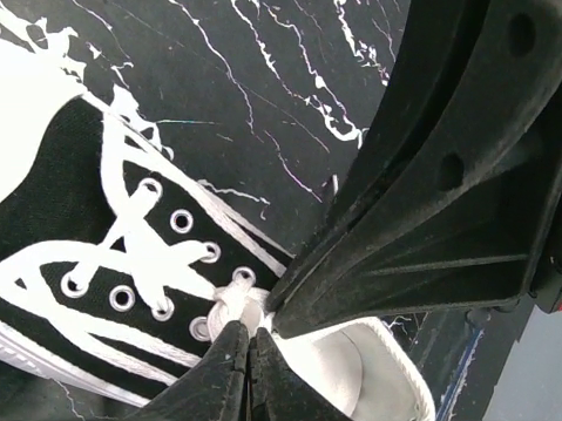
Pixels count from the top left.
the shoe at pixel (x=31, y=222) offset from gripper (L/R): Left by 6.9 cm.
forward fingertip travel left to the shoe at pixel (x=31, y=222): 3.3 cm.
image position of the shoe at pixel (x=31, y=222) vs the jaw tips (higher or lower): Higher.
